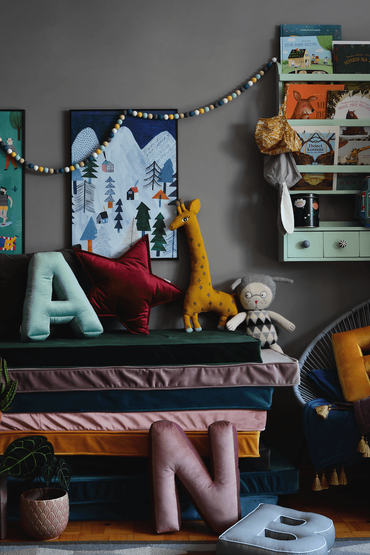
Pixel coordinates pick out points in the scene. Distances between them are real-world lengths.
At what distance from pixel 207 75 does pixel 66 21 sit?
0.76m

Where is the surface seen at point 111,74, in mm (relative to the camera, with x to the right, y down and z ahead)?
(-368, -1019, 2653)

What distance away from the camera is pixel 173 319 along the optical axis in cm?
270

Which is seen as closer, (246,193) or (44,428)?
(44,428)

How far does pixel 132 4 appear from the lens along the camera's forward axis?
105 inches

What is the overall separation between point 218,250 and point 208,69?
0.92 meters

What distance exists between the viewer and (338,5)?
9.02ft

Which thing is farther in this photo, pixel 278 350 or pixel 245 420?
pixel 278 350

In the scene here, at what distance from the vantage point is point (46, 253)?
2.38 m

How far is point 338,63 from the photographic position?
270 cm

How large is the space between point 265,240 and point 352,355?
726mm

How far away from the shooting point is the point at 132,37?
2663mm

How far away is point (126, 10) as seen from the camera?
2.66m

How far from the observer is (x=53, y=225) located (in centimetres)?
263

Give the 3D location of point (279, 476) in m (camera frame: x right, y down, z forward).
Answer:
(0.38, 0.80, 2.17)

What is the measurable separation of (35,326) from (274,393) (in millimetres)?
1223

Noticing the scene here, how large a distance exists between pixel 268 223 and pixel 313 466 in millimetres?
1238

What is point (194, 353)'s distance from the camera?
2163 mm

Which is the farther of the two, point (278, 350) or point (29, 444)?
point (278, 350)

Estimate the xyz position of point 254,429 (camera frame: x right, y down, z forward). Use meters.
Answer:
(0.28, 0.61, 2.16)

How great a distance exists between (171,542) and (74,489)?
442 mm
